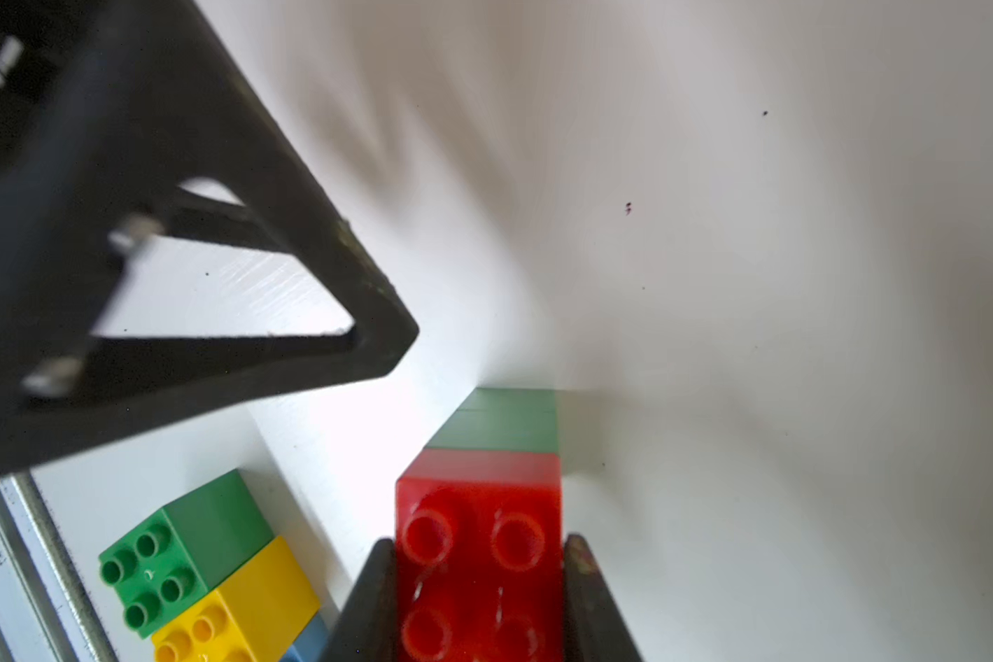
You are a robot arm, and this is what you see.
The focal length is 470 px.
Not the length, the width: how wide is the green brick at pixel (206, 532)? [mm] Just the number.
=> 31
